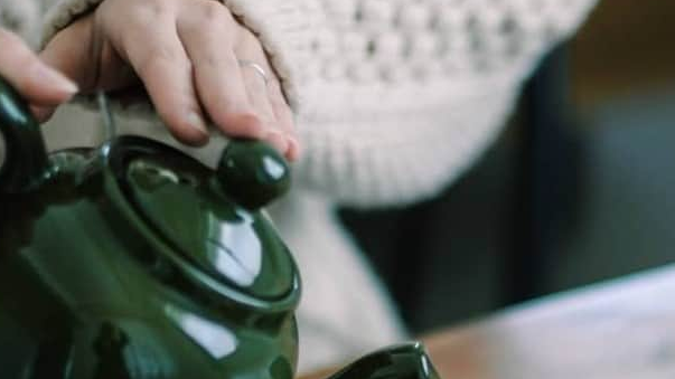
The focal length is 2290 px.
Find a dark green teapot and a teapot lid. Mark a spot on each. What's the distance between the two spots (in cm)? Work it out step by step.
Dark green teapot: at (131, 329), depth: about 74.1 cm
Teapot lid: at (215, 212), depth: about 75.5 cm
Offset across the image: about 4.7 cm
Depth offset = 75.5 - 74.1 = 1.4 cm
Distance = sqrt(offset across the image^2 + depth offset^2) = sqrt(4.7^2 + 1.4^2) = 4.9 cm
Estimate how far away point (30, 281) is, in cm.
73.9
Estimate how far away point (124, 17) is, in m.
0.885
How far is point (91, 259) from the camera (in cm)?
73.9
